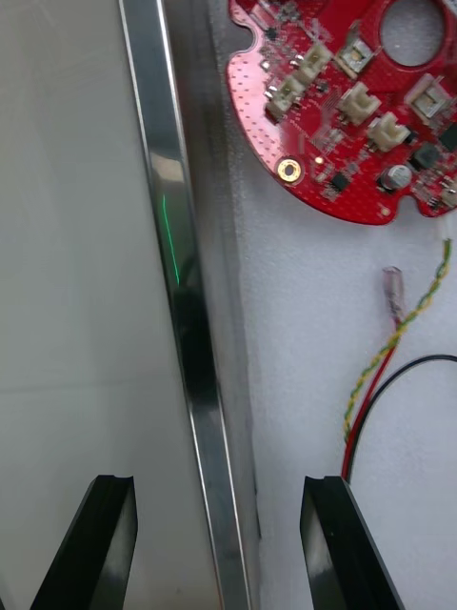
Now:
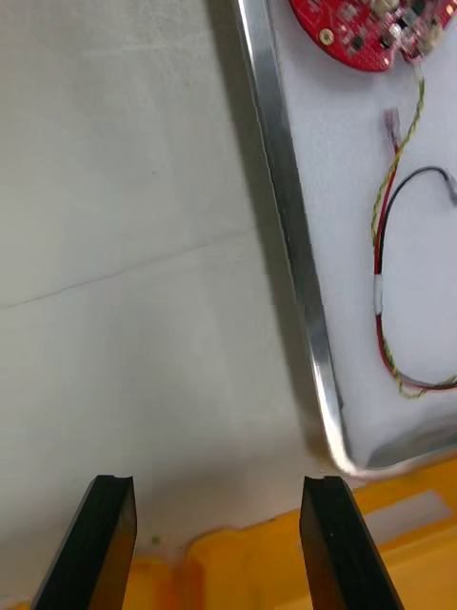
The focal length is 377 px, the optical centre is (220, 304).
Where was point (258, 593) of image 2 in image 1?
out of view
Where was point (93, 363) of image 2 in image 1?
out of view
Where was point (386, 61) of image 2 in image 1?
moved
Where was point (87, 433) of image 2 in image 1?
out of view
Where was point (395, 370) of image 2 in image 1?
out of view
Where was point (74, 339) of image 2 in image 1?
out of view
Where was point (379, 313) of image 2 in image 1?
out of view
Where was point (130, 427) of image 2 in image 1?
out of view
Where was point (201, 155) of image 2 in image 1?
out of view
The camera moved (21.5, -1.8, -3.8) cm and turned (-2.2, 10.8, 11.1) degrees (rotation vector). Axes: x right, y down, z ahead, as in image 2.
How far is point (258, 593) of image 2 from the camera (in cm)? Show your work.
Match in image 1: out of view, so can't triangulate
Estimated depth ≈ 22.2 cm
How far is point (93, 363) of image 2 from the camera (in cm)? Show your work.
Match in image 1: out of view, so can't triangulate
Estimated depth ≈ 20.5 cm
